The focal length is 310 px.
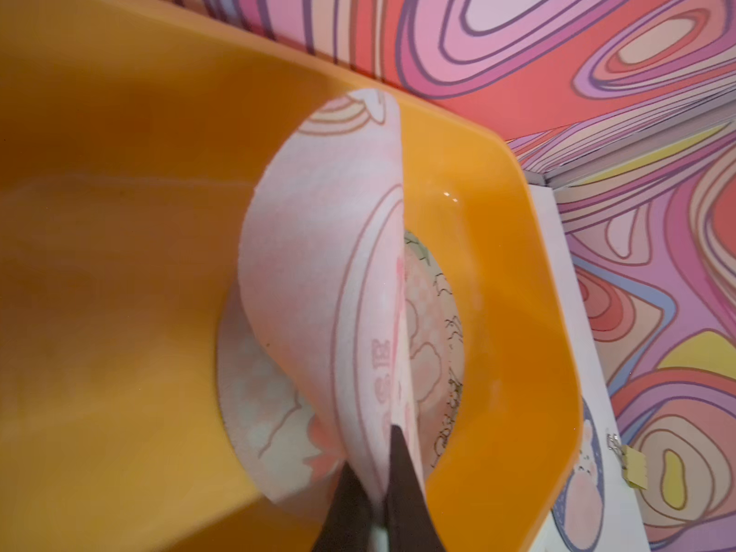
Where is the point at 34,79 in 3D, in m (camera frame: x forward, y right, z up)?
(0.101, -0.110, 0.061)

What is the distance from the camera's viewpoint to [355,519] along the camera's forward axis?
0.206 feet

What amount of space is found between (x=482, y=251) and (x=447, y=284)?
0.182 feet

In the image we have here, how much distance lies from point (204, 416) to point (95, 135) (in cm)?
12.2

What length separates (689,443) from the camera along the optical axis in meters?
0.488

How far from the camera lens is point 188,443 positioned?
13.6 cm

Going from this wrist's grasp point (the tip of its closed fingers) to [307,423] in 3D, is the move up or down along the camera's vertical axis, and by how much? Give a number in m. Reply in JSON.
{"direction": "down", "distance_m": 0.024}

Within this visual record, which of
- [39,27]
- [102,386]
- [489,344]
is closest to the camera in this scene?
[39,27]

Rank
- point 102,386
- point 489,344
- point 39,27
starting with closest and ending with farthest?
1. point 39,27
2. point 102,386
3. point 489,344

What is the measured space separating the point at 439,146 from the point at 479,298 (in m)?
0.143

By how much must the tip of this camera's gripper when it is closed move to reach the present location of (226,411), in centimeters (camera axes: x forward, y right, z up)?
(4.8, -6.6, -0.9)

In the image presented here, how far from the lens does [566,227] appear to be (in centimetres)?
58.9

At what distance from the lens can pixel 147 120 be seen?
13.4 cm

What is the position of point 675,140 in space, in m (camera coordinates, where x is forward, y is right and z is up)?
(0.464, 0.468, 0.193)

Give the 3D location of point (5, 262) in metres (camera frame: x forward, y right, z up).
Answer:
(0.112, -0.131, 0.005)

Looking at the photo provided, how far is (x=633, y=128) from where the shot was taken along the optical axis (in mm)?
465

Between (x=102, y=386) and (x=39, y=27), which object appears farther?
(x=102, y=386)

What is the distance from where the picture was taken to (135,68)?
0.114 metres

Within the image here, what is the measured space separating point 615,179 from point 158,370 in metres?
0.672

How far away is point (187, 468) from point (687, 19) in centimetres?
47.3

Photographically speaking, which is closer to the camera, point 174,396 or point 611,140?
point 174,396

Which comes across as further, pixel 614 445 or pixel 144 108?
pixel 614 445

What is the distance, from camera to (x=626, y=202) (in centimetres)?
51.7

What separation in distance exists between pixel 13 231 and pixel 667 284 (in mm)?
716

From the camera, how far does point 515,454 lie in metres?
0.240

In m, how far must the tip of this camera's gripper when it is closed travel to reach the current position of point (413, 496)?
0.029

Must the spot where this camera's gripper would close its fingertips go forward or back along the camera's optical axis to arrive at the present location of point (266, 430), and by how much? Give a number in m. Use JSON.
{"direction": "forward", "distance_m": 0.056}
